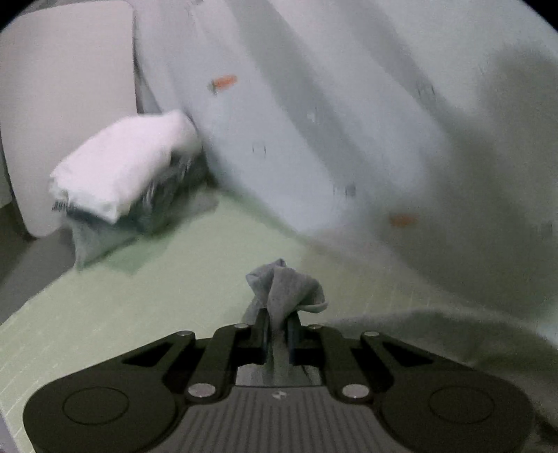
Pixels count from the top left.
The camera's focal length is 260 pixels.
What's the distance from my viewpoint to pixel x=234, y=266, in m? Depth: 0.444 m.
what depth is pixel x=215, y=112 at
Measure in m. That's 0.499 m.
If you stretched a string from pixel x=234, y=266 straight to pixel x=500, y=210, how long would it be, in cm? Just about 47.0 cm.
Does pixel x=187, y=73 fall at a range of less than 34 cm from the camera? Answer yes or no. no
